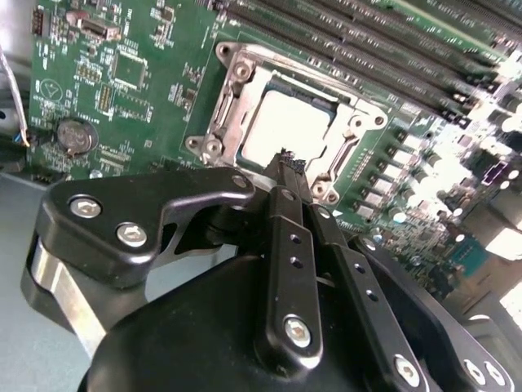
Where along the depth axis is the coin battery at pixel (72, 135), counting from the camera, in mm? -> 189 millimeters
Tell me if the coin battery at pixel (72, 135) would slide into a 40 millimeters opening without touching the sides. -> yep
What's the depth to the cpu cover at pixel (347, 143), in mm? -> 187 millimeters
